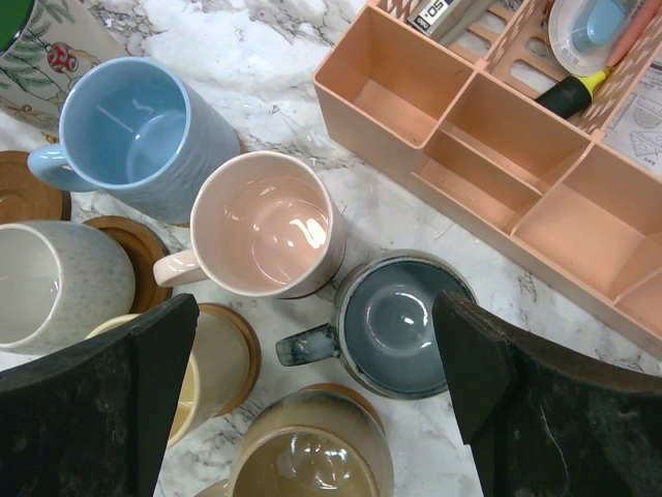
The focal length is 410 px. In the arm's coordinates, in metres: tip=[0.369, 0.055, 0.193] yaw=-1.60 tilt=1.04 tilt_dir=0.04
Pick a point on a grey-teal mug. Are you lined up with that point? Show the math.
Grey-teal mug: pixel (380, 330)
Going straight down, the gripper lands at: (334, 305)
Offset right in the picture: about 0.026 m
Offset up in the picture: about -0.015 m
Picture right, in the arm's axes = (cos(yaw), sin(yaw)) = (cos(-1.60), sin(-1.60)) = (-0.029, -1.000)
Picture up, in the arm's axes = (-sin(yaw), cos(yaw)) = (1.000, -0.029)
Move = offset right * picture right + offset up * picture up = 0.026 * (-0.029, -1.000) + (-0.015) * (1.000, -0.029) = (-0.016, -0.026) m
Goal = tip + move = (0.369, 0.055) + (-0.016, -0.026) = (0.353, 0.029) m
Length of the move = sqrt((-0.016)^2 + (-0.026)^2) = 0.031 m
Lined up (within 0.02 m)? 0.031 >= 0.02, so no
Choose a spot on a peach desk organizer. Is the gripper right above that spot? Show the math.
Peach desk organizer: pixel (442, 119)
Going straight down, the gripper lands at: (334, 305)
Offset right in the picture: about 0.066 m
Offset up in the picture: about 0.110 m
Picture right, in the arm's axes = (cos(yaw), sin(yaw)) = (cos(-1.60), sin(-1.60)) = (-0.029, -1.000)
Picture up, in the arm's axes = (-sin(yaw), cos(yaw)) = (1.000, -0.029)
Move = offset right * picture right + offset up * picture up = 0.066 * (-0.029, -1.000) + 0.110 * (1.000, -0.029) = (0.108, -0.069) m
Goal = tip + move = (0.369, 0.055) + (0.108, -0.069) = (0.477, -0.014) m
Length of the move = sqrt(0.108^2 + (-0.069)^2) = 0.128 m
Lined up (within 0.02 m)? 0.128 >= 0.02, so no
